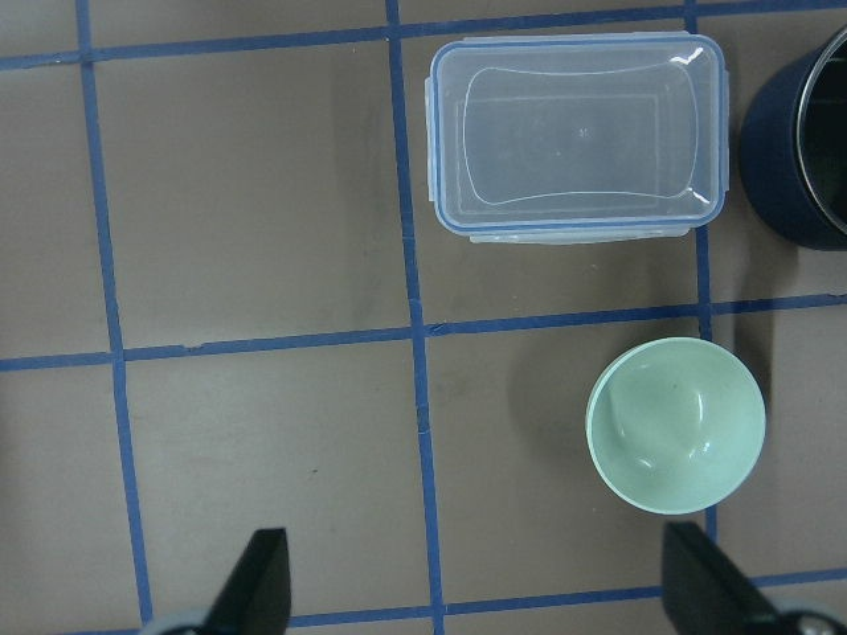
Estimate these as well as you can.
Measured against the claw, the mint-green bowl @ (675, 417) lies right.
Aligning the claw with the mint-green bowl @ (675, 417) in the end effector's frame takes 0.191 m to the right and 0.062 m down.
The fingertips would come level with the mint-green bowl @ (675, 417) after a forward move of 0.340 m.
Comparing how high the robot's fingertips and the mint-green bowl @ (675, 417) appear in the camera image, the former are lower.
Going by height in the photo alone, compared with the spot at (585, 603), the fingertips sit higher.
